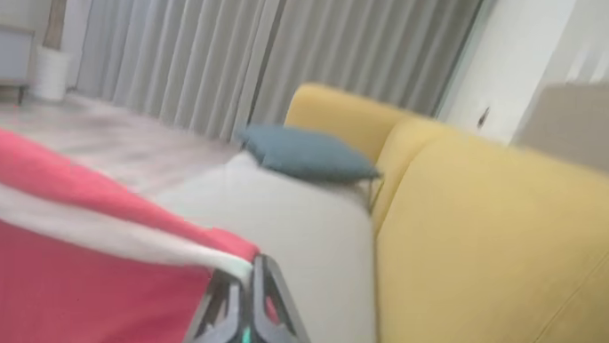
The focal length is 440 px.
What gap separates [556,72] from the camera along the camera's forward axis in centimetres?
162.2

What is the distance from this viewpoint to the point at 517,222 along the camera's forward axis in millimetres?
514

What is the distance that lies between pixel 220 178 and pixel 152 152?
164.0 cm

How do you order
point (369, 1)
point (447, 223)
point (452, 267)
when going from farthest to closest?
point (369, 1)
point (447, 223)
point (452, 267)

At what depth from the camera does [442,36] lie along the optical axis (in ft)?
11.713

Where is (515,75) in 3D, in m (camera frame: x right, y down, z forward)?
(0.844, -0.380, 1.971)

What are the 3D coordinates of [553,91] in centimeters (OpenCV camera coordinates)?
(75.8, -23.7, 149.9)

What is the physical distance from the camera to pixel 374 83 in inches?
144.48

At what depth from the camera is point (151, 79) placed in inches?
151.21

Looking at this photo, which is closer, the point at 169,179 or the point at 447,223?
the point at 447,223

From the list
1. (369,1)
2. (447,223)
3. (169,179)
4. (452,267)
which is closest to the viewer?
(452,267)

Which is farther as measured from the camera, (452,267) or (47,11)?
(47,11)

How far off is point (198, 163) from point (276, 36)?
4.586 ft

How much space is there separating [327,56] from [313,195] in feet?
8.092

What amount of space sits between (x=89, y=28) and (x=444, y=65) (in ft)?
9.773

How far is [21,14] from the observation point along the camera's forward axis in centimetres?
304.8

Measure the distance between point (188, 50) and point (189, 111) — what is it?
50.1 cm

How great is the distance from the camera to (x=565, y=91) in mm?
1413

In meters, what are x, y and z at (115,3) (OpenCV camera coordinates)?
(-1.629, -1.443, 3.790)

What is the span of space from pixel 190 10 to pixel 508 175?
11.661 feet

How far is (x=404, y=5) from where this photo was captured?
3580mm

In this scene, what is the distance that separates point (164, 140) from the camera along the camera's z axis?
3.179m

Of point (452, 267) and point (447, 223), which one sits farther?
point (447, 223)
